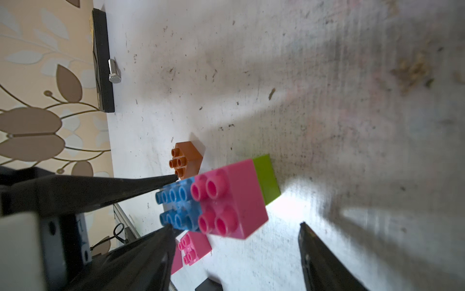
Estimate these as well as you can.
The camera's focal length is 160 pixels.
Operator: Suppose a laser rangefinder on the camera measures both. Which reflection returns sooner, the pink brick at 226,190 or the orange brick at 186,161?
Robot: the pink brick
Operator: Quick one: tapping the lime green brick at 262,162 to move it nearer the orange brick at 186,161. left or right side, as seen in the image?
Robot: right
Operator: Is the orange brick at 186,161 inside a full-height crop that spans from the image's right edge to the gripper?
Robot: no
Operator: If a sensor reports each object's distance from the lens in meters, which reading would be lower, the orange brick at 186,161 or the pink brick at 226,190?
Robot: the pink brick
